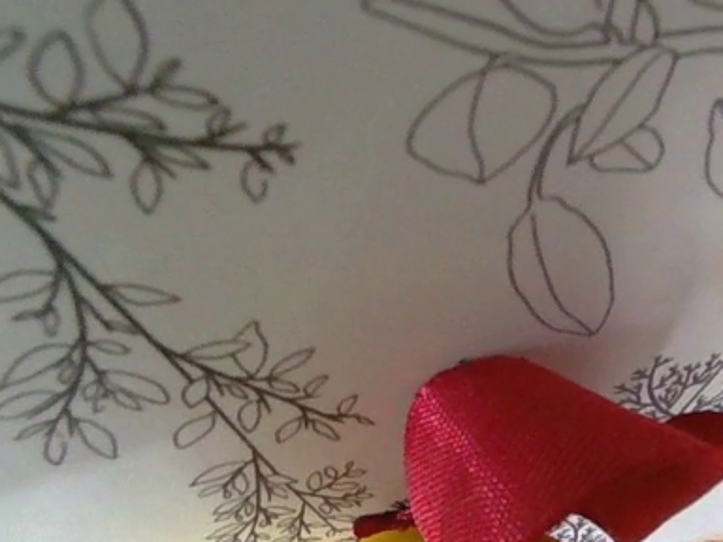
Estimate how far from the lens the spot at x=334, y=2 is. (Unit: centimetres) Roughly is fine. 4 cm
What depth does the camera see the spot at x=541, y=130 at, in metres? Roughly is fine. 0.05 m
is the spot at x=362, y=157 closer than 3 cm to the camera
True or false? false
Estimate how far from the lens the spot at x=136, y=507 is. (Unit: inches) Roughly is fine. 3 in
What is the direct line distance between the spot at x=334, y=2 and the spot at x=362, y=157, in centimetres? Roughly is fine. 1 cm
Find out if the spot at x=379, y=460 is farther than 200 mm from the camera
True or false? false
